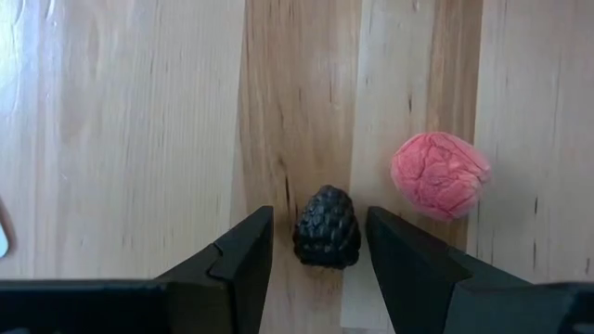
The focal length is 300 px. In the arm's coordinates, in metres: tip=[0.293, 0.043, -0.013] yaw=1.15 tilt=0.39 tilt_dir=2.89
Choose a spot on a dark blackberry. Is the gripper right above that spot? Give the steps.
Dark blackberry: pixel (327, 235)
Spot straight below the gripper: (327, 222)
Error right in the picture ≈ 0.000 m
Error up in the picture ≈ -0.002 m
Picture right, in the arm's axes = (cos(yaw), sin(yaw)) = (cos(1.15), sin(1.15)) = (0.408, 0.913)
Picture up, in the arm's axes = (-sin(yaw), cos(yaw)) = (-0.913, 0.408)
Move = error right × picture right + error up × picture up = 0.000 × (0.408, 0.913) + (-0.002) × (-0.913, 0.408) = (0.002, -0.001) m
Goal = tip + move = (0.293, 0.043) + (0.002, -0.001) = (0.295, 0.042) m
Distance to move = √(0.002² + (-0.001)²) = 0.002 m
Lined up (within 0.02 m)? 0.002 < 0.02, so yes
